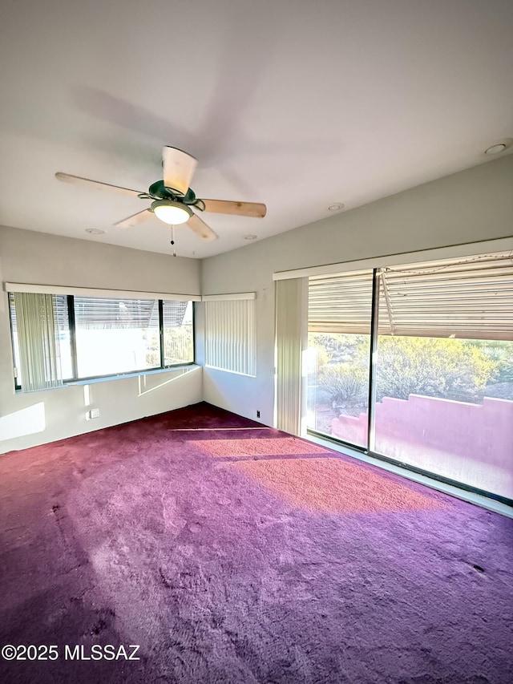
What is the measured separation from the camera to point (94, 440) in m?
3.60

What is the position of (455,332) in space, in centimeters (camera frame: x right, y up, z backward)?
(179, 9, -253)

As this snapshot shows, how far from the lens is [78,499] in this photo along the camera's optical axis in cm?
249

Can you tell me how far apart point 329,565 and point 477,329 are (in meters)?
2.19

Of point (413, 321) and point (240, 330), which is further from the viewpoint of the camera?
point (240, 330)

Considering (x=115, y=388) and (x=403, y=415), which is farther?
(x=115, y=388)

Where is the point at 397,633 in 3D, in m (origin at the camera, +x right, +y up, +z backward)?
(0.72, -1.49, -1.45)

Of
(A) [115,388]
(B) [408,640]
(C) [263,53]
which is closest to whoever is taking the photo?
(C) [263,53]

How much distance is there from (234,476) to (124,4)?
3133mm

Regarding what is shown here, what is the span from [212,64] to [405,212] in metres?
2.03

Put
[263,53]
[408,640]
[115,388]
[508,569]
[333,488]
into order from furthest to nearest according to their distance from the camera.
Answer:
[115,388], [333,488], [508,569], [408,640], [263,53]

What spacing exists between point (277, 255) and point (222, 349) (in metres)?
1.82

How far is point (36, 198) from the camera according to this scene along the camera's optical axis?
2.42m

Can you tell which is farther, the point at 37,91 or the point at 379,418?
the point at 379,418

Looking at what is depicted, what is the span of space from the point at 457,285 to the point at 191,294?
377cm

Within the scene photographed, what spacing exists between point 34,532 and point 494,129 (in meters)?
4.12

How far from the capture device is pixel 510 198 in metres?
2.04

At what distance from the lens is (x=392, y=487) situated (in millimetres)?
2633

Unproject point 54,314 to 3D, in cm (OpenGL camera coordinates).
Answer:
(-254, 34, -356)

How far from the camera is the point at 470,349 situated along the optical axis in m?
2.48

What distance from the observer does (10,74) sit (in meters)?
1.23

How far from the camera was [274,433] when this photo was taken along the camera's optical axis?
3793mm

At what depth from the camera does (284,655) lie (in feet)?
4.44
